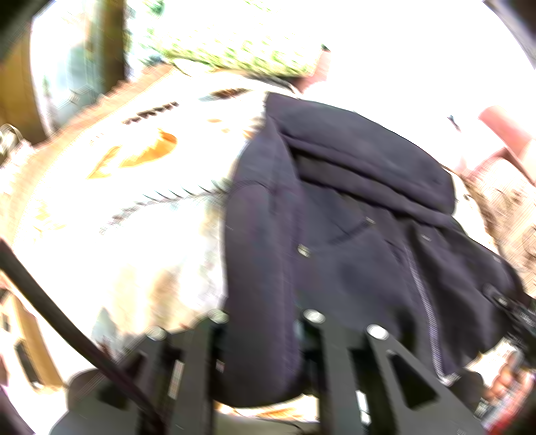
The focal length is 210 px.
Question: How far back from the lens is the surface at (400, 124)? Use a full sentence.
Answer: The surface at (400, 124) has a depth from the camera of 43.7 centimetres.

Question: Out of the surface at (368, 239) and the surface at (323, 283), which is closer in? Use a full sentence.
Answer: Comparing the surface at (368, 239) and the surface at (323, 283), the smaller distance from the camera belongs to the surface at (323, 283).

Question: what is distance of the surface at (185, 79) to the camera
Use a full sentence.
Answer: Seen from the camera, the surface at (185, 79) lies at a depth of 46.5 centimetres.

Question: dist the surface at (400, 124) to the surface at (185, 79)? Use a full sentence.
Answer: The Euclidean distance from the surface at (400, 124) to the surface at (185, 79) measures 62.4 centimetres.

